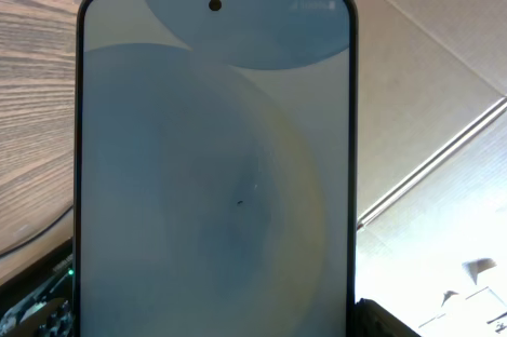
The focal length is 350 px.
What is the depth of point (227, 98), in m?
0.09
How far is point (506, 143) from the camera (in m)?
0.70
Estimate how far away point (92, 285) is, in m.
0.10
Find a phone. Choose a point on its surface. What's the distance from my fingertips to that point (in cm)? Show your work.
Where the fingertips would meet: pixel (199, 319), depth ≈ 9.5 cm
Phone: pixel (215, 96), depth ≈ 9.2 cm
Ahead = object depth - fingertip depth = 9.2 - 9.5 = -0.3 cm
Right of the fingertips ≈ 0.4 cm
Down from the fingertips ≈ -6.0 cm
Straight-line distance = sqrt(ahead^2 + right^2 + down^2) = sqrt((-0.3)^2 + 0.4^2 + (-6.0)^2) = 6.0 cm
